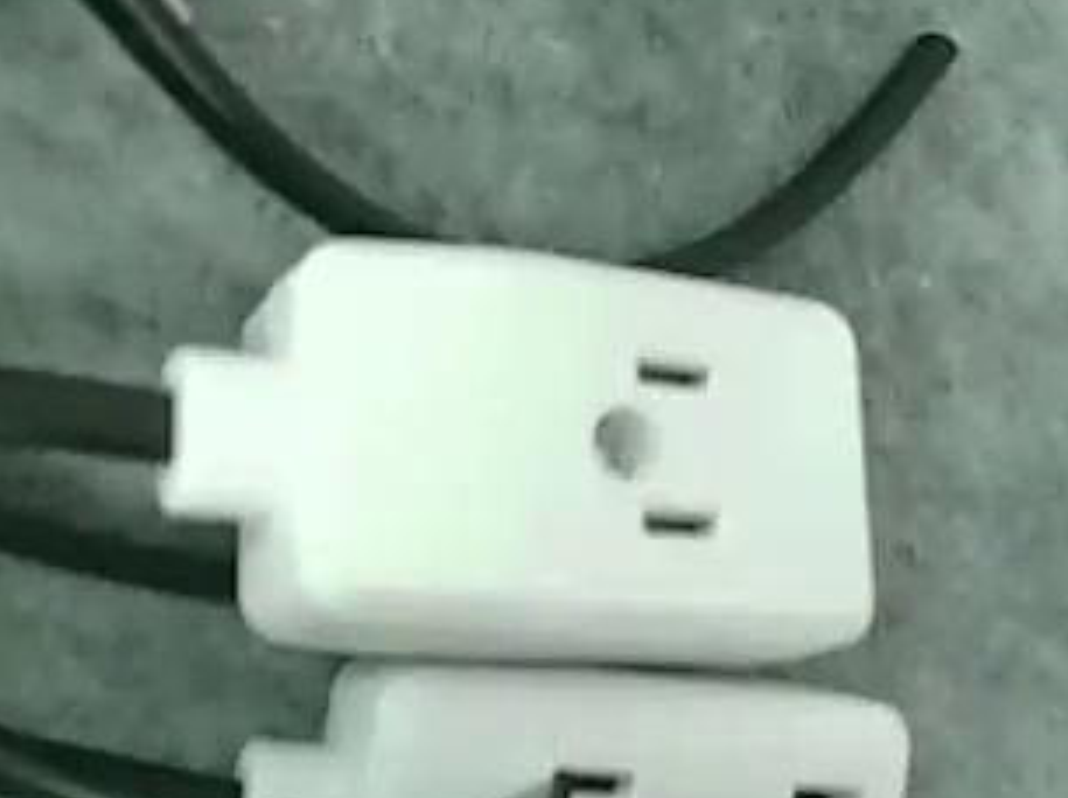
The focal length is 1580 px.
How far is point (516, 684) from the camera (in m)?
0.12
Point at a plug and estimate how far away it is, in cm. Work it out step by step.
Location: (481, 453)
Opposite edges: (177, 443), (863, 460)
Apparent span = √((863 − 177)² + (460 − 443)²) = 686 px
True span ≈ 5.3 cm
Depth = focal length × true span ÷ apparent span = 1580 × 5.3 ÷ 686 = 12.2 cm
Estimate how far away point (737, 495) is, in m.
0.12
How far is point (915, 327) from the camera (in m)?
0.16
